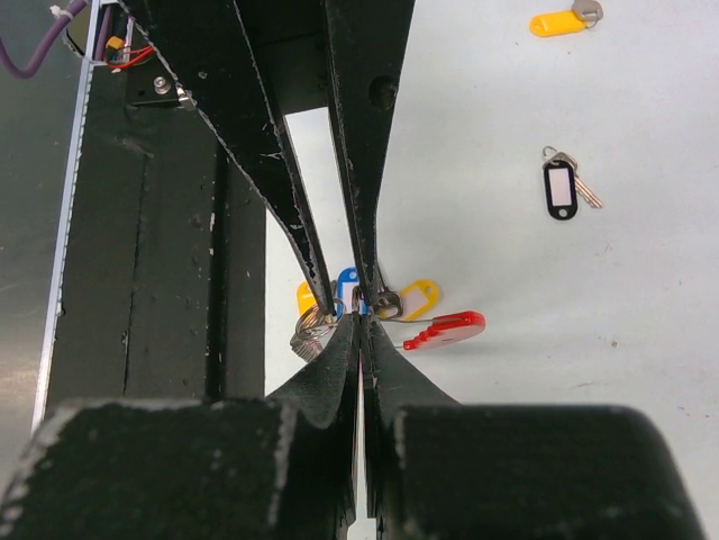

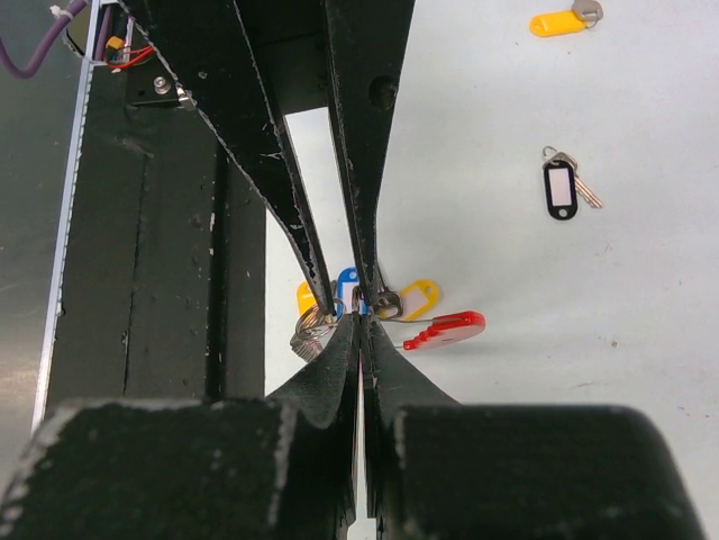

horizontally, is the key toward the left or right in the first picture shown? Right
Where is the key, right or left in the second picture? Right
